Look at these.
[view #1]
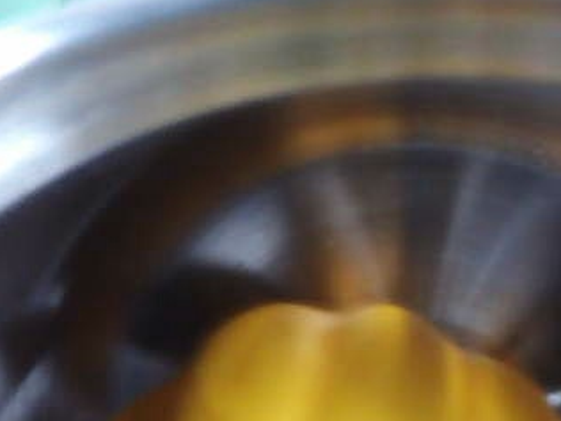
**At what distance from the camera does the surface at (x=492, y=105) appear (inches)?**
Looking through the camera, the surface at (x=492, y=105) is about 6.2 in away.

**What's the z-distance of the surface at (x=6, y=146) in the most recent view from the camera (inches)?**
The distance from the camera to the surface at (x=6, y=146) in the most recent view is 6.0 in.

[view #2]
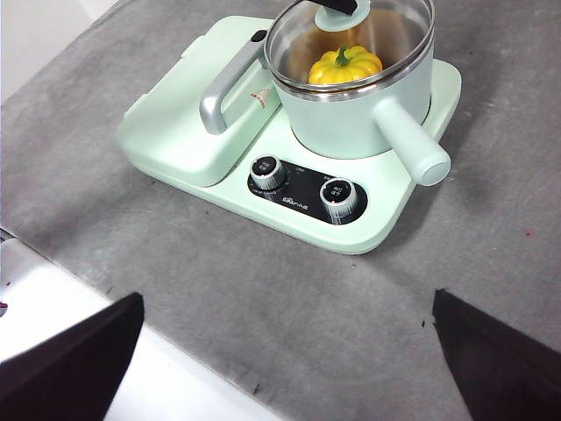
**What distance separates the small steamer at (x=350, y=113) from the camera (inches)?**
The small steamer at (x=350, y=113) lies at roughly 13.9 in from the camera.

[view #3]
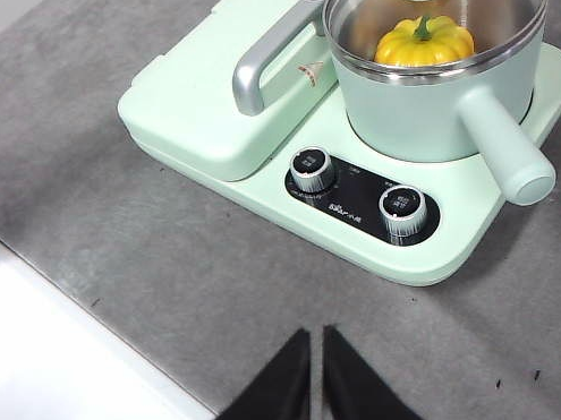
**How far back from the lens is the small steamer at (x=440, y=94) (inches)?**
The z-distance from the camera to the small steamer at (x=440, y=94) is 13.3 in.

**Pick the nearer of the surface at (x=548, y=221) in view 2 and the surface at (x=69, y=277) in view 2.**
Of the surface at (x=548, y=221) in view 2 and the surface at (x=69, y=277) in view 2, the lower depth value goes to the surface at (x=548, y=221) in view 2.

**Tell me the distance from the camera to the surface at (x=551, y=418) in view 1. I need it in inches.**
The estimated depth of the surface at (x=551, y=418) in view 1 from the camera is 4.3 in.

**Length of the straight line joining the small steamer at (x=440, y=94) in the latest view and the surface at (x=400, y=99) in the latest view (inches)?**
The distance of the small steamer at (x=440, y=94) in the latest view from the surface at (x=400, y=99) in the latest view is about 1.1 in.

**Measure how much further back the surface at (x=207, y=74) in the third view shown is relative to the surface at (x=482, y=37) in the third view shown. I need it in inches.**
How much farther the surface at (x=207, y=74) in the third view shown is than the surface at (x=482, y=37) in the third view shown from the camera: 3.1 in.

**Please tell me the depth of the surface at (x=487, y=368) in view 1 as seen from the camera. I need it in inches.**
The camera sees the surface at (x=487, y=368) in view 1 at a depth of 4.4 in.

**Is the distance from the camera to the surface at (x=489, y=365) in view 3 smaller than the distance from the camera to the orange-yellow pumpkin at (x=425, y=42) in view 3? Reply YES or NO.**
YES

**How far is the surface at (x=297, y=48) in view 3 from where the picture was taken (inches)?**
Along the camera's viewing axis, the surface at (x=297, y=48) in view 3 is 17.7 in out.

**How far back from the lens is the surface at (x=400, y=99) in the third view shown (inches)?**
The photo places the surface at (x=400, y=99) in the third view shown at a depth of 13.9 in.

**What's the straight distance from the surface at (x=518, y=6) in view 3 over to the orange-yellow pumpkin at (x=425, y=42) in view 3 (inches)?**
Taking depth into account, the surface at (x=518, y=6) in view 3 and the orange-yellow pumpkin at (x=425, y=42) in view 3 are 2.8 in apart.

